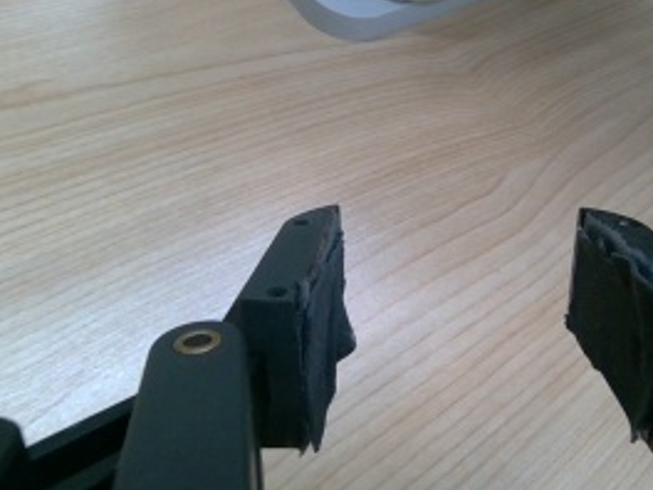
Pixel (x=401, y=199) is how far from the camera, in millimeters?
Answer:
191mm.
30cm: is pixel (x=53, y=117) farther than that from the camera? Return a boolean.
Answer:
false
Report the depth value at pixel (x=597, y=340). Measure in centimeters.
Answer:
Its depth is about 8.9cm.
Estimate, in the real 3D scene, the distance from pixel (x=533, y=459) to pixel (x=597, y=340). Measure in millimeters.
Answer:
I get 90mm.
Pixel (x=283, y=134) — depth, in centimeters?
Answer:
Approximately 19.3cm.
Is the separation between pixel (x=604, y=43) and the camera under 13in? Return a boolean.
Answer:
true
